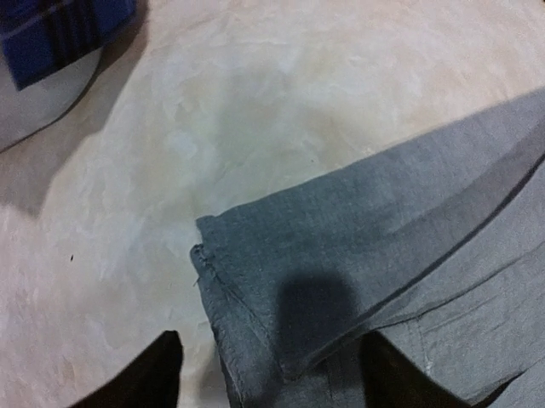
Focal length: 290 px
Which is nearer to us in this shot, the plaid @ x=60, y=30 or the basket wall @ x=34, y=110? The plaid.
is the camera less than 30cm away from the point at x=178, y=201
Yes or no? Yes.
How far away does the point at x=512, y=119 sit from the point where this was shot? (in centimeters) Approx. 13.6cm.
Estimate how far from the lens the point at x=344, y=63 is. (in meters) Approx. 0.167m.
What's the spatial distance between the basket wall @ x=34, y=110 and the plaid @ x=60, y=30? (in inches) Approx. 3.1in.
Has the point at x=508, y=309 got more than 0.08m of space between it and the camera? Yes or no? Yes.
